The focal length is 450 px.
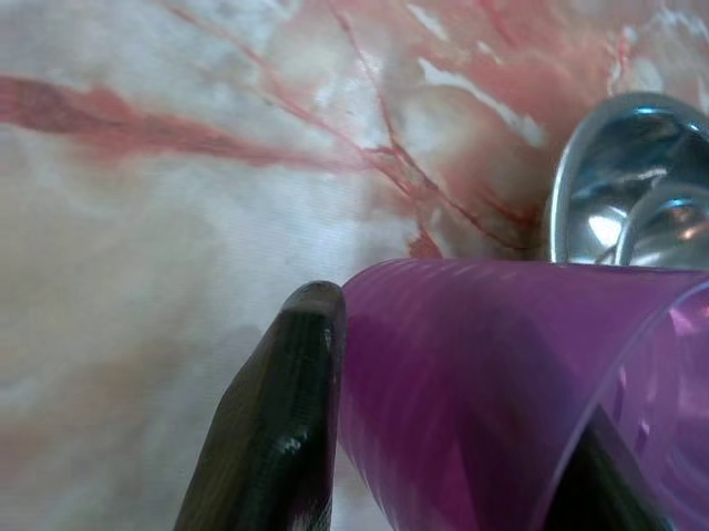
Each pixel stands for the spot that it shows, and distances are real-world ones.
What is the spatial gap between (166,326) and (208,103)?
7.7 centimetres

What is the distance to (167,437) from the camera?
0.122 meters

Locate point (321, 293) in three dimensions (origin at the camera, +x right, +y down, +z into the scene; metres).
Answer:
(-0.008, 0.006, 0.093)

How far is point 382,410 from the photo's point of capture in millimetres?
93

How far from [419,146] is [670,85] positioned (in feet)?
0.705

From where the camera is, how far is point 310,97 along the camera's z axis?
0.170m

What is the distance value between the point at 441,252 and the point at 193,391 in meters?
0.103

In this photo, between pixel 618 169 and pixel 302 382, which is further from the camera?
pixel 618 169

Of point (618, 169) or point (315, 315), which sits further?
point (618, 169)

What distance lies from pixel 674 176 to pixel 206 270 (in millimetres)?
198

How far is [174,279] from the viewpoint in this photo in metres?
0.133

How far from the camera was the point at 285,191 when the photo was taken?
15.6 centimetres

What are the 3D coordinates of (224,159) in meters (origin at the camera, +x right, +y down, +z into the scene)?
(-0.045, -0.035, 0.149)

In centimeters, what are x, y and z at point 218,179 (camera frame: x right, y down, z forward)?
(-4.6, -2.8, 14.7)

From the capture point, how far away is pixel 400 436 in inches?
3.37

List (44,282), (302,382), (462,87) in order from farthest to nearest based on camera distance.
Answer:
(462,87) > (44,282) > (302,382)

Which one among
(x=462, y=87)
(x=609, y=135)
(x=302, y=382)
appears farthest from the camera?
(x=462, y=87)

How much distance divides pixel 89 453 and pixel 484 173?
0.175 m

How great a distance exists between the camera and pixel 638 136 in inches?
7.49

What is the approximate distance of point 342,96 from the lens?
176 mm

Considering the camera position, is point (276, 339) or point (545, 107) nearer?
point (276, 339)

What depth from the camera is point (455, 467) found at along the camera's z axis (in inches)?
2.80

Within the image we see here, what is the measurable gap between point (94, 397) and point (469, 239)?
0.463 ft
